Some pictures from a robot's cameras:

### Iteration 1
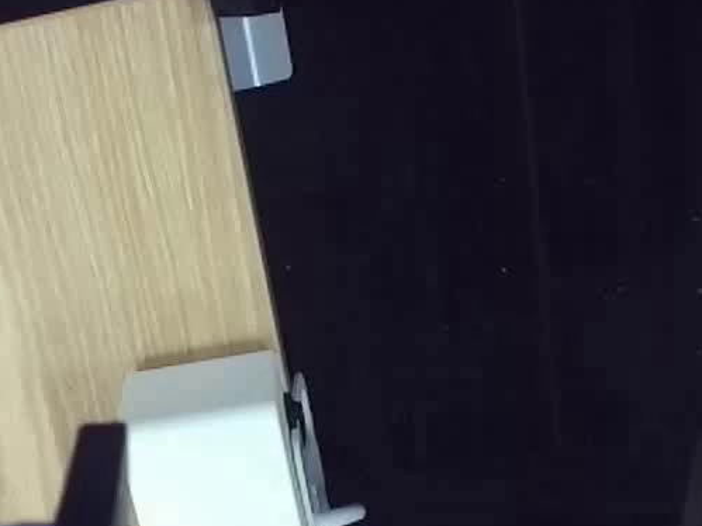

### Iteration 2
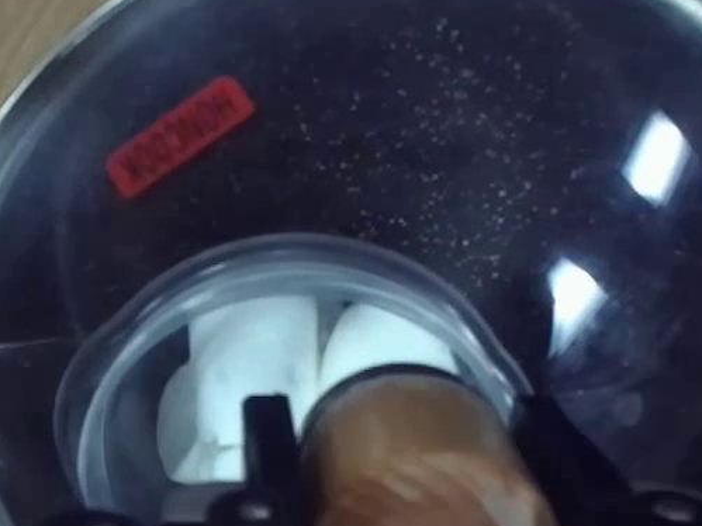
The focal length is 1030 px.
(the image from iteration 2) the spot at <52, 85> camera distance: 0.6 feet
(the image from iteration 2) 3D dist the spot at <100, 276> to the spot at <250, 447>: 0.2 feet
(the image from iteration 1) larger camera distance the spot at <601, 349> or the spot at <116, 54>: the spot at <601, 349>
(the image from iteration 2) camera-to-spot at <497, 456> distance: 0.5 feet
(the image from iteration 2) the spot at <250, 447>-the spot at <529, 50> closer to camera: the spot at <250, 447>
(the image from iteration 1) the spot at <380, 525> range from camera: 4.5 feet
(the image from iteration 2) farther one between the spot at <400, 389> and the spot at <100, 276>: the spot at <100, 276>
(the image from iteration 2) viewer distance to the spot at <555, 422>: 0.5 feet
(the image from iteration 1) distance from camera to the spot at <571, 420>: 4.4 feet
